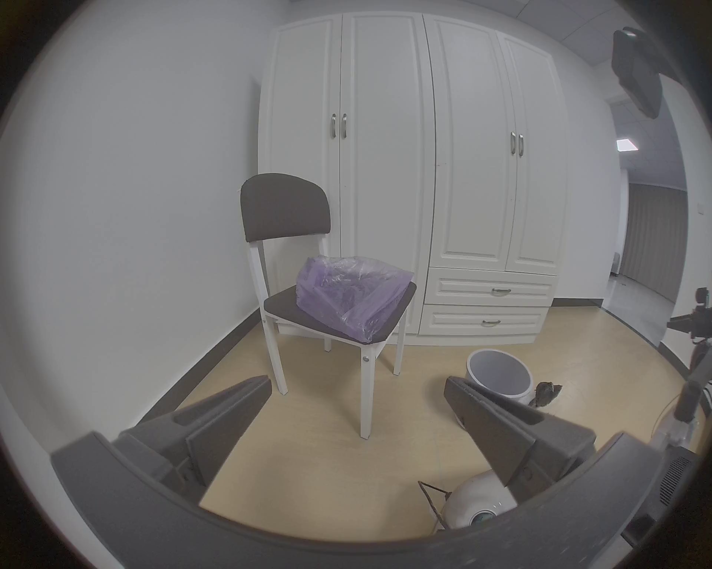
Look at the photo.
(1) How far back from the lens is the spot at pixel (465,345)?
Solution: It's about 96.0 centimeters away.
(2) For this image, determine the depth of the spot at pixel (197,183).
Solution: Its depth is about 64.4 centimeters.
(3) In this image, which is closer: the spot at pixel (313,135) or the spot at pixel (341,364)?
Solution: The spot at pixel (313,135) is closer to the camera.
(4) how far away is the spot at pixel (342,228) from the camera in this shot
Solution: Somewhere near 82.1 centimeters.
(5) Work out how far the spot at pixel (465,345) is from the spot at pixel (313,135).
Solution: ~129.7 centimeters
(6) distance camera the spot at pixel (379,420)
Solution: Estimated at 59.7 centimeters.
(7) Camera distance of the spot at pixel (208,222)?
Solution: Depth: 75.2 centimeters.
